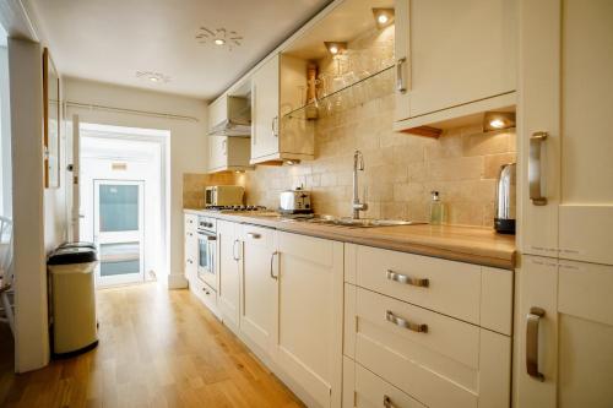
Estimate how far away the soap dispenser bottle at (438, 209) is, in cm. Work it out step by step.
Opposite edges: (437, 190), (437, 224)
Real size ≈ 16.8 cm
Size in pixels = 224 - 190 = 34 px
Focal length ≈ 320 px
Distance from the camera = focal length * real size / size in pixels = 320 * 16.8 / 34 = 158.1 cm
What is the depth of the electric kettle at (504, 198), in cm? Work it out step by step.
Opposite edges: (507, 163), (504, 233)
Real size ≈ 25.6 cm
Size in pixels = sqrt((507 - 504)^2 + (233 - 163)^2) = 70 px
Distance from the camera = focal length * real size / size in pixels = 320 * 25.6 / 70 = 117.0 cm
